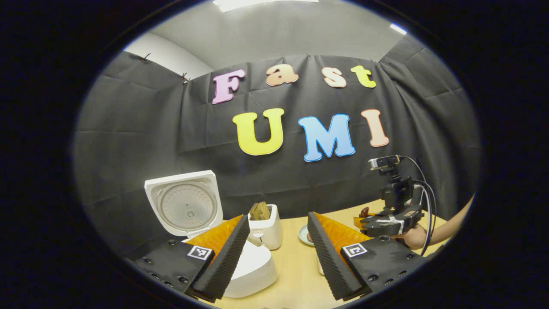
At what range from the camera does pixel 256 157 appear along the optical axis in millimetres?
899

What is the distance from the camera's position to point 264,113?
89.4 cm

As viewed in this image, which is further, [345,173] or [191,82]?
[191,82]

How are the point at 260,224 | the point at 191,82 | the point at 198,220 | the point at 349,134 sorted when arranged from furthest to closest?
the point at 191,82
the point at 349,134
the point at 260,224
the point at 198,220

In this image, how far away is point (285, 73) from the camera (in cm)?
88.7

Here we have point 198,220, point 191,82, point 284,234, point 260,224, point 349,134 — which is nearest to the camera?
point 198,220

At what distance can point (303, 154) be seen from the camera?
34.11 inches

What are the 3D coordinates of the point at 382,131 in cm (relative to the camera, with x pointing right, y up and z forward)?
(78.6, 21.0, 75.6)

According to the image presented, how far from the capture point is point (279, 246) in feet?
1.658

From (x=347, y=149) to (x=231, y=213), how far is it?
972 mm

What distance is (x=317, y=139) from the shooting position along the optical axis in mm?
845

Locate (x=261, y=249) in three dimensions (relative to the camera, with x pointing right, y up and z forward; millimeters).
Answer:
(-38, -298, 296)

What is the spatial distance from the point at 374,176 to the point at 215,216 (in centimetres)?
102.0

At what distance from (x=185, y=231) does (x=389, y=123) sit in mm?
1405

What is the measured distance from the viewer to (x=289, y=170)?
2.873 ft

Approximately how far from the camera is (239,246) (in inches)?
3.75

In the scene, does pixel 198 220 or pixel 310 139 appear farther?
pixel 310 139

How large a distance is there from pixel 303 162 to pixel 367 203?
0.581 meters

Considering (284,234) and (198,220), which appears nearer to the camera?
(198,220)

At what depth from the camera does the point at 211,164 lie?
91.8 centimetres

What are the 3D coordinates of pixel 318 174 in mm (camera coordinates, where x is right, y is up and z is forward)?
(282, -138, 851)

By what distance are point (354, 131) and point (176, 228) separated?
1134 millimetres

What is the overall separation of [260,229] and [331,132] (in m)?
0.758
